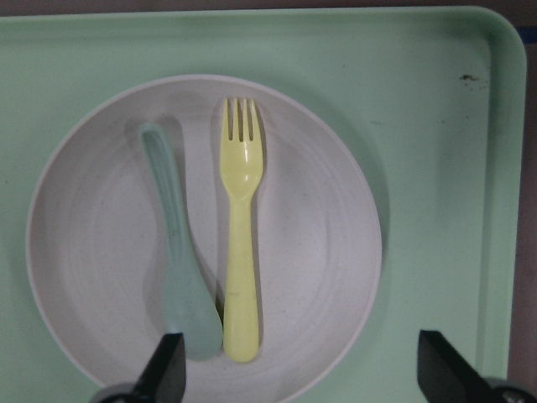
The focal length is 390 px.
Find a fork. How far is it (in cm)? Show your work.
Position in the image: (241, 147)
Endpoints: (241, 105), (241, 362)
Apparent size = 362 − 105 = 257 px
True size ≈ 15.8 cm
Depth = focal length × true size / apparent size = 390 × 15.8 / 257 = 24.0 cm
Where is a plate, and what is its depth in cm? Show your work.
Position in the image: (96, 252)
Endpoints: (27, 238), (380, 238)
Apparent size = 380 − 27 = 353 px
True size ≈ 19.6 cm
Depth = focal length × true size / apparent size = 390 × 19.6 / 353 = 21.7 cm
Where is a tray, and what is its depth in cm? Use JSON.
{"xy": [418, 87], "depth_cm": 23.4}
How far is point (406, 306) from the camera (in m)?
0.25
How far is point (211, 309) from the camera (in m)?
0.24
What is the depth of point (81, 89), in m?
0.23
